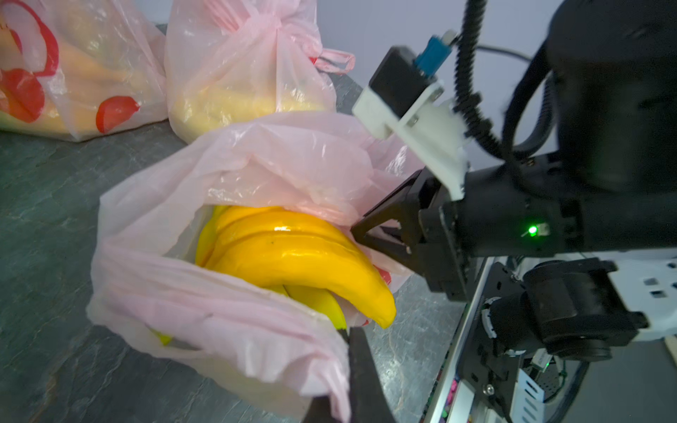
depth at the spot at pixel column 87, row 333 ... 0.208 meters
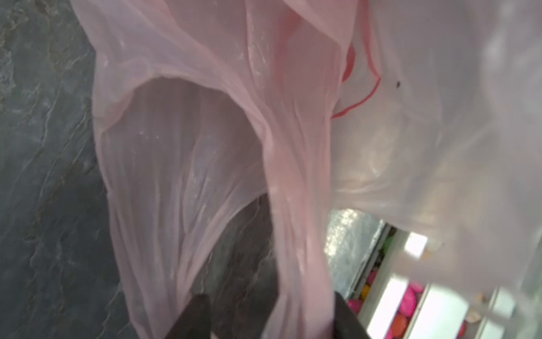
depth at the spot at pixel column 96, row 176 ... 0.120 meters
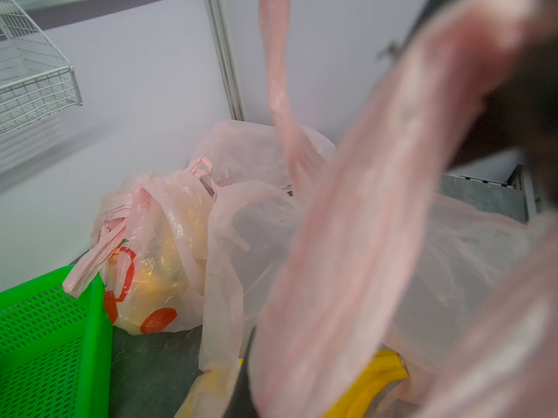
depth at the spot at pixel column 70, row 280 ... 0.253 meters
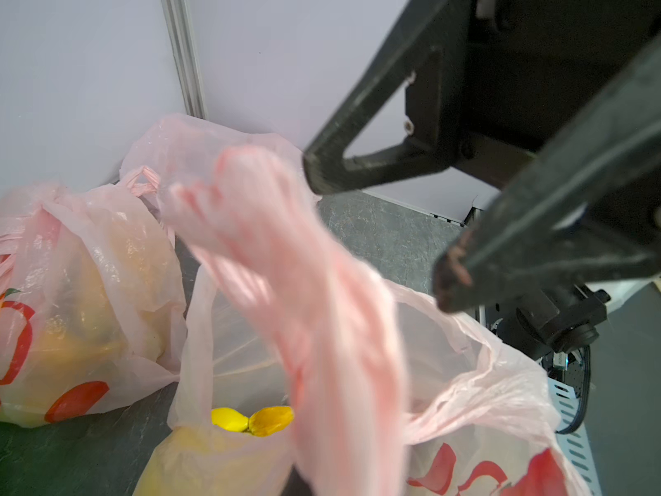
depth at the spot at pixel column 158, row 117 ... 0.639 meters
